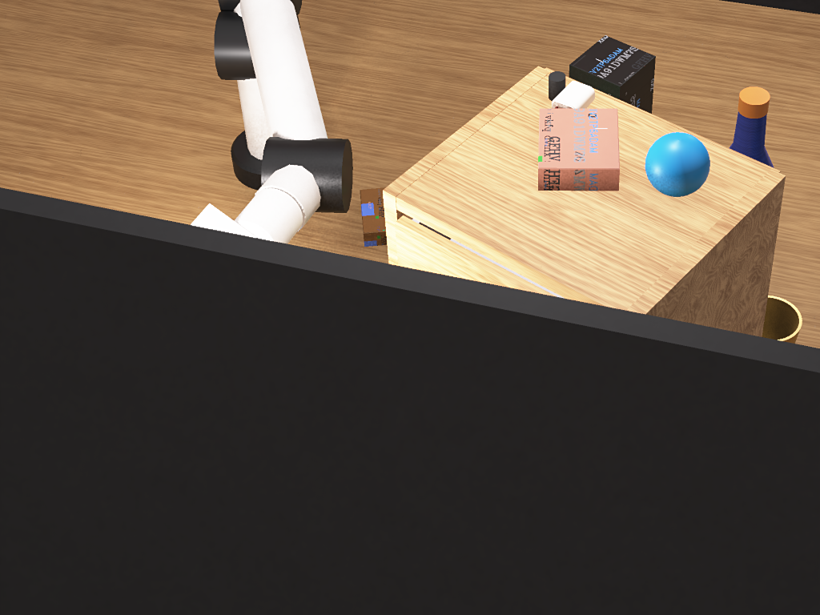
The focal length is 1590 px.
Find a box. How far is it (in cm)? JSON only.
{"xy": [578, 150], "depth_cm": 142.6}
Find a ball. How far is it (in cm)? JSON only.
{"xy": [677, 164], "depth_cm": 137.4}
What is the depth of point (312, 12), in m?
2.26
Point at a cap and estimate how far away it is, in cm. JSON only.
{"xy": [556, 84], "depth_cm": 150.5}
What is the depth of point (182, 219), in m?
1.96
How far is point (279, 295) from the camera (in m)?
1.06
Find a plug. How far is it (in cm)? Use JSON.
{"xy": [574, 97], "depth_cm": 149.5}
